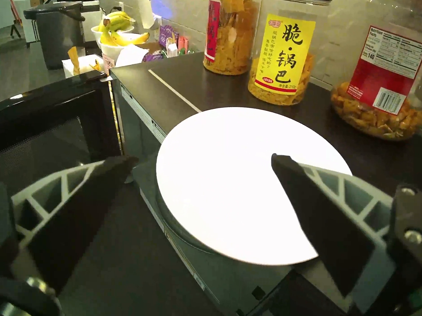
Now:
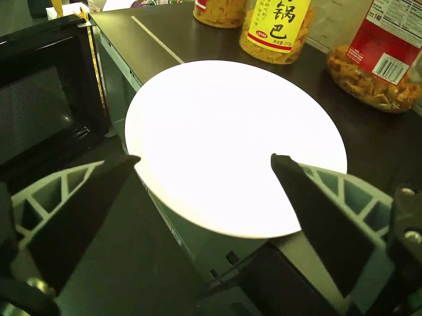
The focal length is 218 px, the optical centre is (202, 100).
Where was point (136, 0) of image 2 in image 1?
[147, 51]
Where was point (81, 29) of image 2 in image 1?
[103, 84]
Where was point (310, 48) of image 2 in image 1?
[314, 87]
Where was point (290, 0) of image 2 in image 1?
[290, 49]
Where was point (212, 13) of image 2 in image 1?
[221, 62]
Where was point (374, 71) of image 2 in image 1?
[374, 105]
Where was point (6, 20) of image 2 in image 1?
[19, 69]
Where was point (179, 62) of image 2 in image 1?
[196, 110]
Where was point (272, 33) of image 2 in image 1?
[277, 78]
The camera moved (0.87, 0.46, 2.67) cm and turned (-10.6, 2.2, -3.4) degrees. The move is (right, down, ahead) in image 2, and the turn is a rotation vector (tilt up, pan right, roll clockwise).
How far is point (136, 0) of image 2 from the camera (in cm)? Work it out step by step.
In image 1: (147, 51)
Lens distortion: small
Corrected for the turn = (147, 51) rotated by (10.6, -2.2, 3.4) degrees = (139, 2)
Disparity in x = 139 − 136 = 3 px, too small to triangulate
Depth by eye ≈ 73.1 cm
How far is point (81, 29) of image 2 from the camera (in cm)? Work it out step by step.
In image 1: (103, 84)
Lens distortion: too large to triangulate
Depth by eye ≈ 34.8 cm
